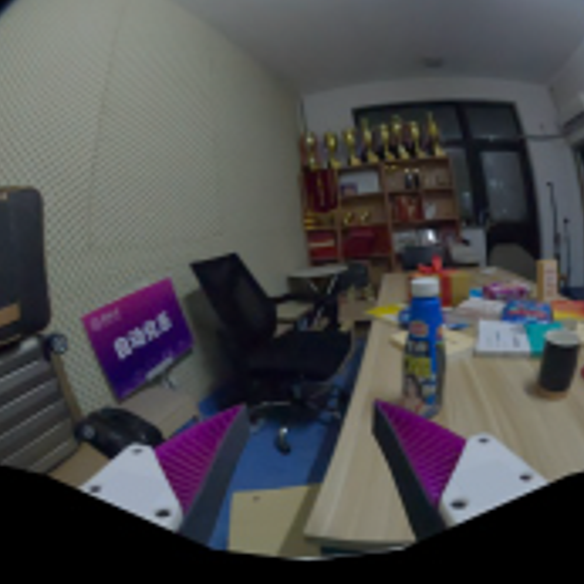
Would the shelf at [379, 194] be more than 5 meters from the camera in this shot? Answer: no
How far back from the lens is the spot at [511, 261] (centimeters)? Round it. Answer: ~253 centimeters
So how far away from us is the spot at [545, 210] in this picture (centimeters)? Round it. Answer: ~263 centimeters
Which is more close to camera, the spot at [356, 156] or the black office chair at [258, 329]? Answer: the black office chair at [258, 329]
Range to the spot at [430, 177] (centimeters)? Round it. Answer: ~300 centimeters
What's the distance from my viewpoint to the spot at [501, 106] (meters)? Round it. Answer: ~2.55 meters
